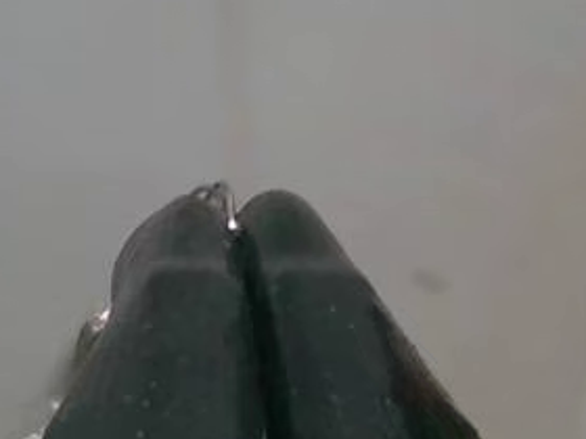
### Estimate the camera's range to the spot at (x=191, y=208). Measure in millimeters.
88 mm.

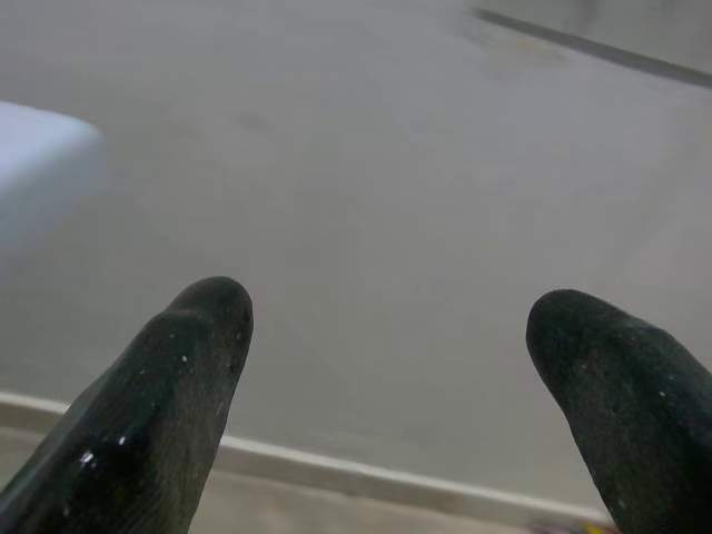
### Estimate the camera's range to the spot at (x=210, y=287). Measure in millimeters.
93 mm.

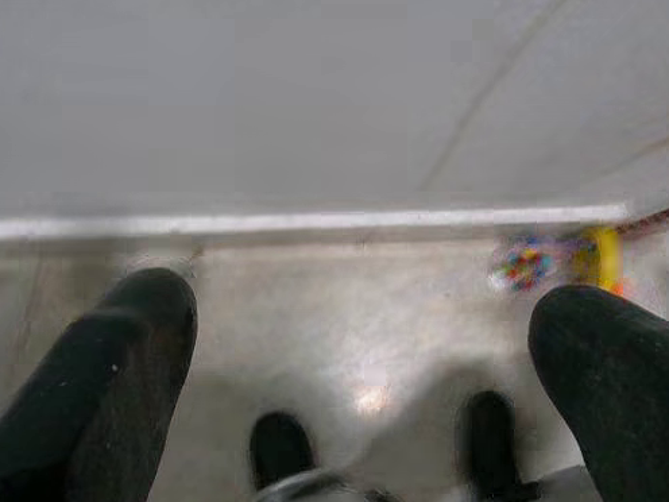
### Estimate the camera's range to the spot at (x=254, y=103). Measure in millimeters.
319 mm.

